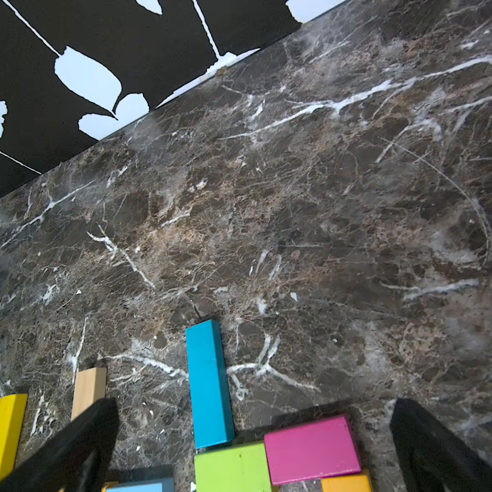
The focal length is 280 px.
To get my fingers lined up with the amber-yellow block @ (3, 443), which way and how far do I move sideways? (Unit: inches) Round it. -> 11 in left, approximately.
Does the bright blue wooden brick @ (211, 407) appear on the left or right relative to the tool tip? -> It's left for the bright blue wooden brick @ (211, 407).
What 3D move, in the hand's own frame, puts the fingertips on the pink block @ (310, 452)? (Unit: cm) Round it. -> The hand-frame displacement from the fingertips to the pink block @ (310, 452) is 4 cm right, 11 cm down and 5 cm forward.
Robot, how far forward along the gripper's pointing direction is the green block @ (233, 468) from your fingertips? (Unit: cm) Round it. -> Roughly 5 cm ahead of the tips.
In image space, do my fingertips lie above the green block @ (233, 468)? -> Yes.
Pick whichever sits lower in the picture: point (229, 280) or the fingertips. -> In the picture, the fingertips appear lower than point (229, 280).
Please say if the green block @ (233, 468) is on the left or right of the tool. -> That's left.
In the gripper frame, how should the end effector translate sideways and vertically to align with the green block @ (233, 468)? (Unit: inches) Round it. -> To line the gripper up with the green block @ (233, 468) in its own frame, it should move 1 in left and 5 in down.
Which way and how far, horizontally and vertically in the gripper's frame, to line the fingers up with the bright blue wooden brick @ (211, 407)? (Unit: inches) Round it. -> To center the bright blue wooden brick @ (211, 407) on the tool axis, the gripper moves 1 in left and 5 in down.
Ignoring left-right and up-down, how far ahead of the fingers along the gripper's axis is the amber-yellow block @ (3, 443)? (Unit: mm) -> Estimated 120 mm.
